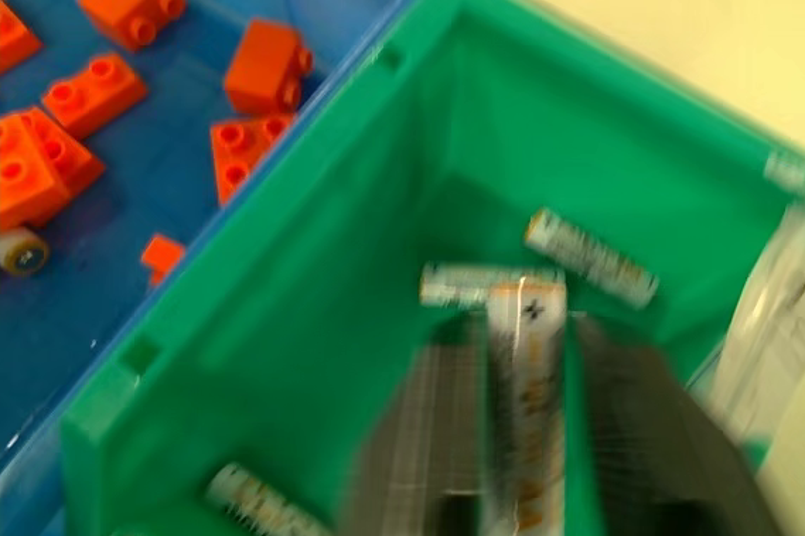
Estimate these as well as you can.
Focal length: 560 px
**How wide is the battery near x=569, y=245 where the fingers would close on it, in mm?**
14 millimetres.

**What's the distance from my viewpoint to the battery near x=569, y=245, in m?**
0.196 metres.

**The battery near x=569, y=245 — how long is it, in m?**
0.051 metres.

